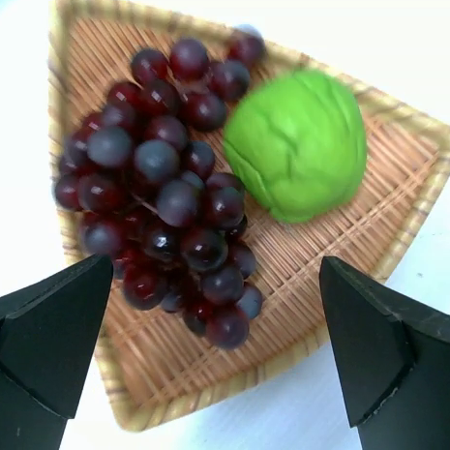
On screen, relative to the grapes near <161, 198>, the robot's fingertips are lower.
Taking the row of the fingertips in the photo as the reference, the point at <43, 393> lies below it.
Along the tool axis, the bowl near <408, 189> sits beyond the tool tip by 65 mm.
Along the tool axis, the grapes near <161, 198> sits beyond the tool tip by 27 mm.
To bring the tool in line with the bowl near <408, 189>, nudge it right.
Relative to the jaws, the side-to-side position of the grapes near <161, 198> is 22 mm left.
